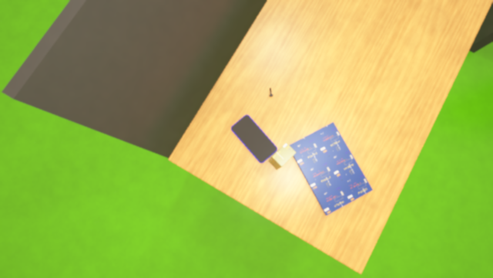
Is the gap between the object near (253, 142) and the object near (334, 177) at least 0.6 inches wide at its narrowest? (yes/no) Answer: yes
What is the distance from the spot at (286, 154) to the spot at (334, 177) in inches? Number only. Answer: 7.8
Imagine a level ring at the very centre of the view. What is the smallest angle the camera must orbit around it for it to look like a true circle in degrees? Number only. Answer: 10
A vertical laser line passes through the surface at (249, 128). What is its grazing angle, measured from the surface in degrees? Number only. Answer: 90
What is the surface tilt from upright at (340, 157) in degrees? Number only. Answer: 90
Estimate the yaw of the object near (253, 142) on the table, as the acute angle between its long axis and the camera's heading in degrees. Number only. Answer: 40
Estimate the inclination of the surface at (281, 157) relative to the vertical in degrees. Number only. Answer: 90
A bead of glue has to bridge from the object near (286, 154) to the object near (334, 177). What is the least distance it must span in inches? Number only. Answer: 0.5
